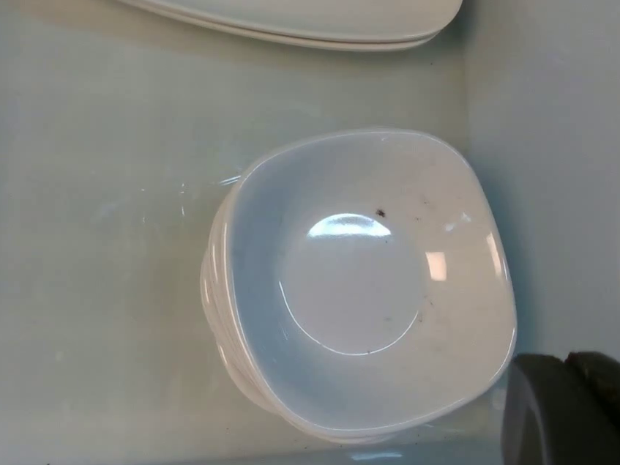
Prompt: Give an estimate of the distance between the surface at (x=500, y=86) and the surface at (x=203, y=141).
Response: Looks like 15.8cm.

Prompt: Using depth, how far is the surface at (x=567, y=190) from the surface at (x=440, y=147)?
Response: That's roughly 6.1cm.

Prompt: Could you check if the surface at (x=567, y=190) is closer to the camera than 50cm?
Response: yes

